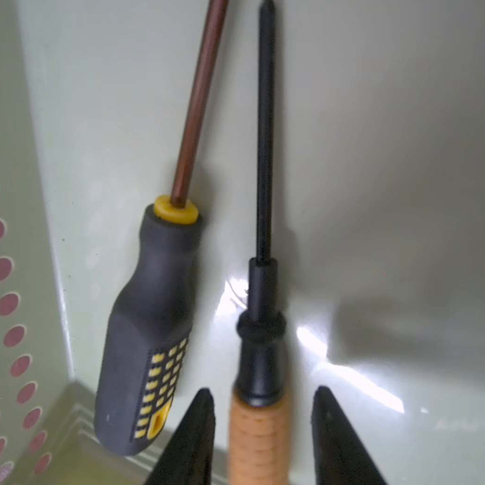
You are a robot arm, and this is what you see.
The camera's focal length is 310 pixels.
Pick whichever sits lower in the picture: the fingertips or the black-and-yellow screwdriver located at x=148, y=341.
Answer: The fingertips
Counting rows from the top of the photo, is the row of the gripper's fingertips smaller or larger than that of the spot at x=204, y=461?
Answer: Smaller
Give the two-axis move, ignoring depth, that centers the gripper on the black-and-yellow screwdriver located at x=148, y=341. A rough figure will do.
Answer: 4 centimeters to the left and 1 centimeter up
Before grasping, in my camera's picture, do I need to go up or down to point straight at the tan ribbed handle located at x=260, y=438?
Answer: Down
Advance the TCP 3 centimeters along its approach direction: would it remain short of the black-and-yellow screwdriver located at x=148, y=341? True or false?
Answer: False
